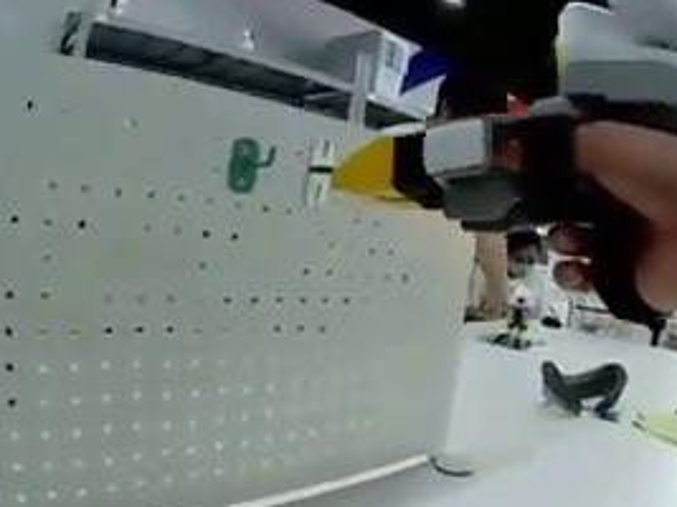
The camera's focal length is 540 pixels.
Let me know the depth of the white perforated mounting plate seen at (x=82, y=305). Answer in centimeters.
35.8
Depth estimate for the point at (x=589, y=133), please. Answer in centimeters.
19.4
